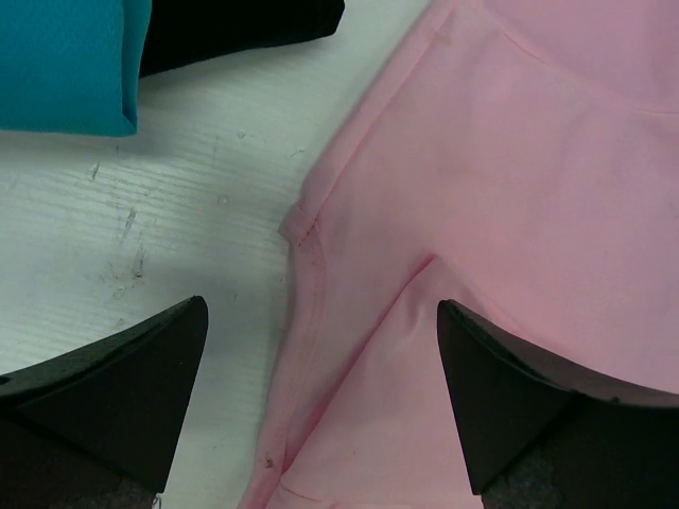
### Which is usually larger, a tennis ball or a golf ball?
A tennis ball

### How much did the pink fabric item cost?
I can't tell its price from the photo.

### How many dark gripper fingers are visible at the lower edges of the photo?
Two fingers

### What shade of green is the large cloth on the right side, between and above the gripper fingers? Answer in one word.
Pink

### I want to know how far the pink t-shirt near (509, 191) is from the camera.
21.2 cm.

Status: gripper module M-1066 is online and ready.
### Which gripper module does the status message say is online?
The gripper module that is online is M-1066.

